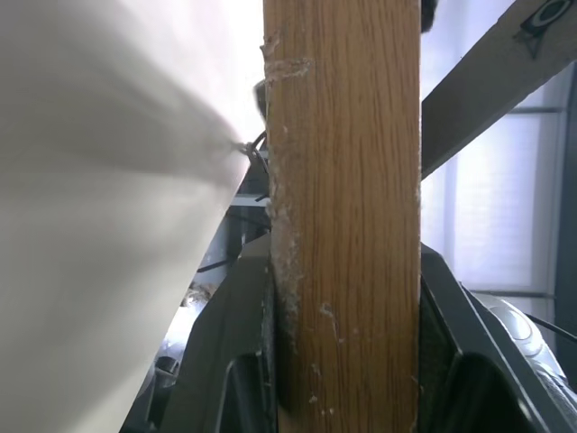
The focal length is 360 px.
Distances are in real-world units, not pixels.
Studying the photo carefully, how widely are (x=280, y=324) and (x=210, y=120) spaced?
0.21 m

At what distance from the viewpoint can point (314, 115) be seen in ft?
0.21

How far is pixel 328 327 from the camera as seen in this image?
6.3cm

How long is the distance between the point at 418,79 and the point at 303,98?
2.1cm

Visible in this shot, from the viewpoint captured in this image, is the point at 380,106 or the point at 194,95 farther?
the point at 194,95

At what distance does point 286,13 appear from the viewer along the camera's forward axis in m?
0.06

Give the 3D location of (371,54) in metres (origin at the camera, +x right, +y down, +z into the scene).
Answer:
(0.015, -0.029, 0.062)

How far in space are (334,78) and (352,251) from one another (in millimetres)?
31

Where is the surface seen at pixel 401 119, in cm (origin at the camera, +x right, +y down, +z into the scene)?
(2.0, -1.7, 6.2)

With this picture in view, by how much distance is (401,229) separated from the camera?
62 millimetres

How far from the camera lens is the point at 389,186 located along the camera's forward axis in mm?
62

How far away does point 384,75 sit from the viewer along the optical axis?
0.204 feet

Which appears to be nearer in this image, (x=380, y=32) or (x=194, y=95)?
(x=380, y=32)

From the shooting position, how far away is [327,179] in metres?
0.06

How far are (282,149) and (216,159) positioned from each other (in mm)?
213

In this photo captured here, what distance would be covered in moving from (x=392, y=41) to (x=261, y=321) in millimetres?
53

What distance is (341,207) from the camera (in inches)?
2.46

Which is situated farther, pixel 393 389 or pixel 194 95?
pixel 194 95

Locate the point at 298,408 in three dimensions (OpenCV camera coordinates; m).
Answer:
(0.002, 0.035, 0.065)

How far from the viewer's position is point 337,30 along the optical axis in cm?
6.2
